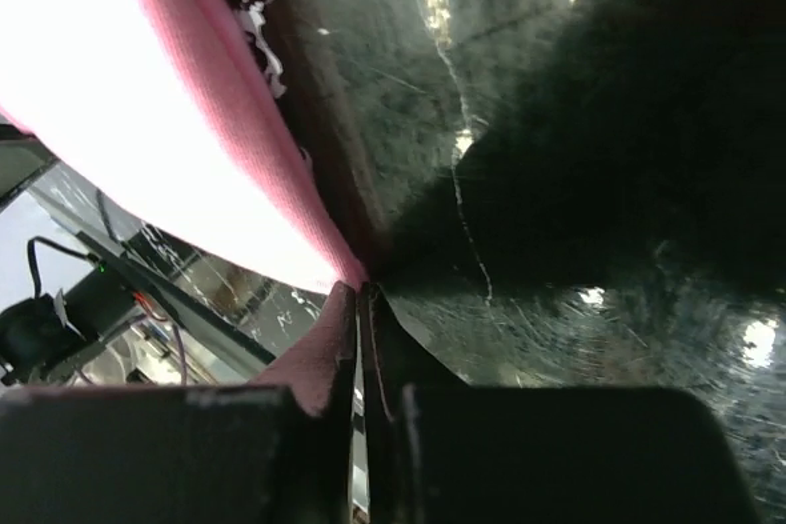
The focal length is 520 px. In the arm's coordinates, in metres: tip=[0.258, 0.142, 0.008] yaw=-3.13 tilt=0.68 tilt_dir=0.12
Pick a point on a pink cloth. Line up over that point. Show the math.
Pink cloth: pixel (83, 15)
Spot straight below the gripper: (367, 282)
Offset right in the image: about -0.069 m
Offset up in the image: about 0.066 m
Image right, in the arm's axes = (cos(yaw), sin(yaw)) = (cos(-3.13), sin(-3.13)) = (-1.000, -0.012)
Image up, in the arm's axes = (-sin(yaw), cos(yaw)) = (0.012, -1.000)
Move = offset right * image right + offset up * image up = -0.069 * (-1.000, -0.012) + 0.066 * (0.012, -1.000) = (0.070, -0.065) m
Target = tip + move = (0.258, 0.142) + (0.070, -0.065) = (0.328, 0.077) m
Distance to move = sqrt(0.070^2 + (-0.065)^2) = 0.096 m
Lined up already (within 0.02 m)? 0.096 >= 0.02, so no
